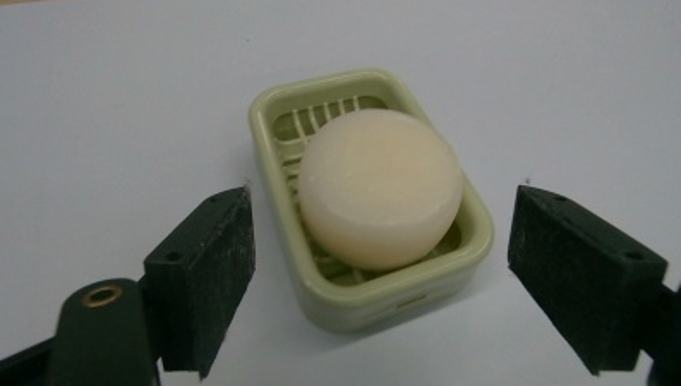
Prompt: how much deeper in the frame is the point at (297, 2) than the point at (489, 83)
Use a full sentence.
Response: In this image, the point at (297, 2) is behind the point at (489, 83) by roughly 0.045 m.

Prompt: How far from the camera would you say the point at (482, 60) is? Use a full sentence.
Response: The z-distance from the camera to the point at (482, 60) is 0.262 m.

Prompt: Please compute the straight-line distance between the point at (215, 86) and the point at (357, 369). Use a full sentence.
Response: A straight line from the point at (215, 86) to the point at (357, 369) would be 0.188 m long.

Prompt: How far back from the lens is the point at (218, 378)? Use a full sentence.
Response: The distance from the camera to the point at (218, 378) is 0.149 m.

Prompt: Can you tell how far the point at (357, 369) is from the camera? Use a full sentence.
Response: From where the picture was taken, the point at (357, 369) is about 0.152 m away.

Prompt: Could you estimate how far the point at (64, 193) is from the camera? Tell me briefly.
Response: The camera depth at the point at (64, 193) is 0.193 m.

